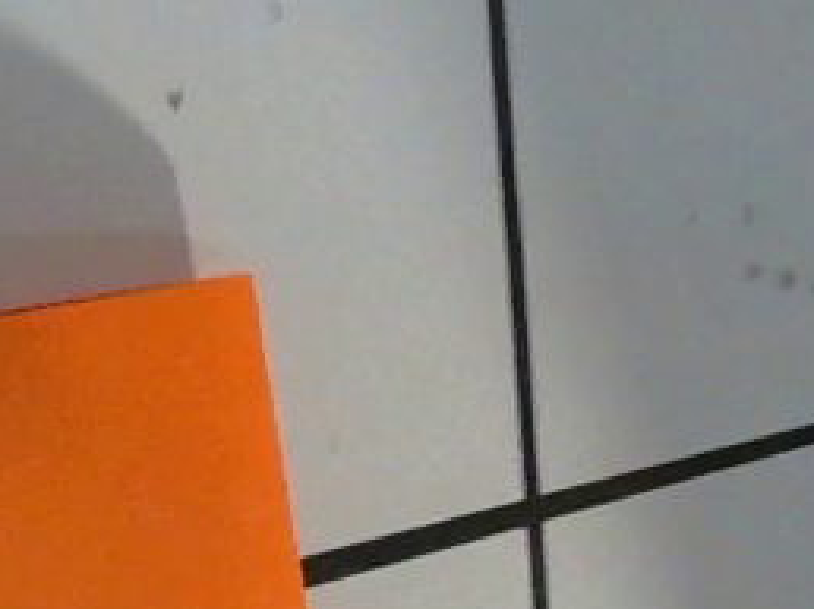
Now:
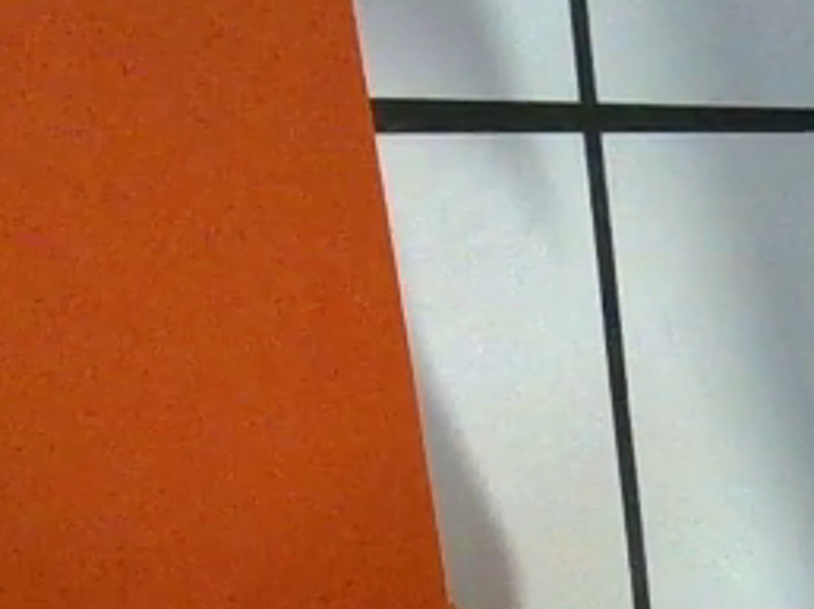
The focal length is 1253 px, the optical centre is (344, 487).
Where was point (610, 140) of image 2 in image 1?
[552, 525]
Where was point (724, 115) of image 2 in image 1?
[667, 469]
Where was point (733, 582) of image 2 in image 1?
out of view
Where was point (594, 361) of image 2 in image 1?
out of view
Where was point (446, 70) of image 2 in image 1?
[397, 508]
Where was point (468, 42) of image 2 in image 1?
[419, 477]
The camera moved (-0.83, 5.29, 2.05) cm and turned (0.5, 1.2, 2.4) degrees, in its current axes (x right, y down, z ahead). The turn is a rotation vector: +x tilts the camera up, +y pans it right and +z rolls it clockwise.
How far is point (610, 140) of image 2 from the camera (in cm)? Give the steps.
Same point in image 1: (552, 525)
Lens distortion: small
With the camera's turn undone = (552, 525) rotated by (-0.5, -1.2, -2.4) degrees = (527, 528)
Disparity in y = 528 - 140 = 388 px
Pixels from centre = 528 - 487 = 41 px
Depth = (focal length × move down - pixels from centre × move ahead) / disparity = (1253 × 5.29 - 41 × 2.05) / 388 = (6628.37 - 84.05) / 388 = 6544.32 / 388 = 16.9 cm
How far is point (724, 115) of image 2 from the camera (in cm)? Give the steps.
Same point in image 1: (667, 469)
Lens distortion: small
With the camera's turn undone = (667, 469) rotated by (-0.5, -1.2, -2.4) degrees = (638, 467)
Disparity in y = 467 - 115 = 352 px
Pixels from centre = 467 - 487 = -20 px
Depth = (focal length × move down - pixels from centre × move ahead) / disparity = (1253 × 5.29 - (-20) × 2.05) / 352 = (6628.37 - (-41)) / 352 = 6669.37 / 352 = 18.9 cm
